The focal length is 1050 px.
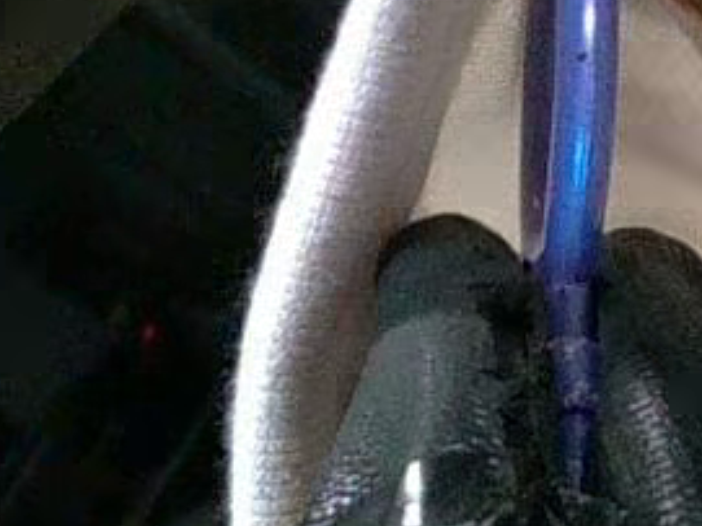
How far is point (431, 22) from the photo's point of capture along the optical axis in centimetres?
9.0

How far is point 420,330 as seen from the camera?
7.7cm

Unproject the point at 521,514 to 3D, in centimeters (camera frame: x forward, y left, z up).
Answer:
(6.1, -1.0, -1.4)

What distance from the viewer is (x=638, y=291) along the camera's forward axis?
0.258 feet

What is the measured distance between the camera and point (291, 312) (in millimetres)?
88

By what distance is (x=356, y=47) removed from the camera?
0.291ft

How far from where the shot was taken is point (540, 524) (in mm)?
62

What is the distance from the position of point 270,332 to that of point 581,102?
0.03m

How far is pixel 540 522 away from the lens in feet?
0.20

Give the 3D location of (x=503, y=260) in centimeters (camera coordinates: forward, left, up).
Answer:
(8.5, -1.3, 0.0)

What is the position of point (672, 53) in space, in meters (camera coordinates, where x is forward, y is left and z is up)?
(0.121, -0.039, 0.025)

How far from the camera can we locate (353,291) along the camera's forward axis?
3.54 inches

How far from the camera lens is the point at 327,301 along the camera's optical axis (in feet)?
0.29
